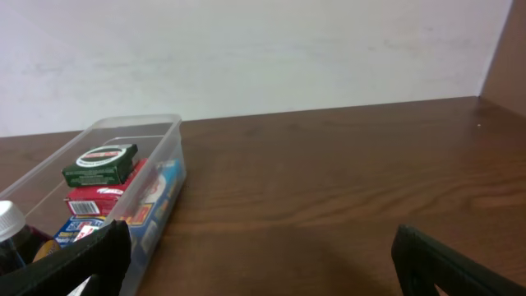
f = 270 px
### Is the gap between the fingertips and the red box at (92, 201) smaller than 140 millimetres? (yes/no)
no

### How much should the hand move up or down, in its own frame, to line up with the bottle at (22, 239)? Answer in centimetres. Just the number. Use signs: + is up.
-8.5

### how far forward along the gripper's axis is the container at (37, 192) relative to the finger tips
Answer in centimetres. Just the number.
16.2

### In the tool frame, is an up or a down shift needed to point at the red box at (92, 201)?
down

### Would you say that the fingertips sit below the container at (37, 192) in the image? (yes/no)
yes

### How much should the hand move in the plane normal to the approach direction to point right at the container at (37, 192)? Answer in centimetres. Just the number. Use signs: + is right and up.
-23.9, -9.0

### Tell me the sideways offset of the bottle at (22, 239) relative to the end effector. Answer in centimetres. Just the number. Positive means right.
-19.2

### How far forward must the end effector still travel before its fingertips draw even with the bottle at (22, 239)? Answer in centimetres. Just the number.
8.9

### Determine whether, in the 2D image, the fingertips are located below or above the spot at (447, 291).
above

